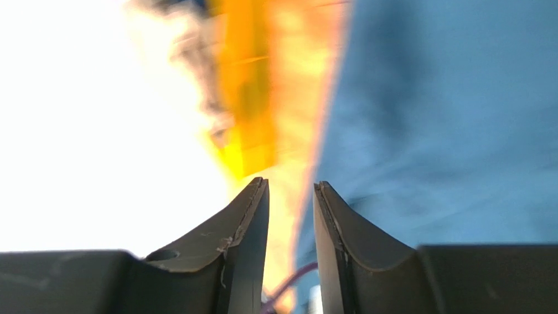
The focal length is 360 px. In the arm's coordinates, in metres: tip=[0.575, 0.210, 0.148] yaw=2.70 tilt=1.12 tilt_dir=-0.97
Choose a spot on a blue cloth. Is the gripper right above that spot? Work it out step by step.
Blue cloth: at (486, 148)
Spot straight below the gripper: (492, 121)
Gap right in the image ≈ 0.000 m
Gap up in the image ≈ -0.018 m
Image right, in the arm's axes = (cos(yaw), sin(yaw)) = (cos(2.70), sin(2.70)) = (-0.904, 0.427)
Image up, in the arm's axes = (-sin(yaw), cos(yaw)) = (-0.427, -0.904)
Move = gap right × image right + gap up × image up = 0.000 × (-0.904, 0.427) + (-0.018) × (-0.427, -0.904) = (0.008, 0.016) m
New position = tip + move = (0.575, 0.210) + (0.008, 0.016) = (0.583, 0.226) m
Distance to move = √(0.008² + 0.016²) = 0.018 m
Lined up (within 0.02 m)? 0.018 < 0.02, so yes
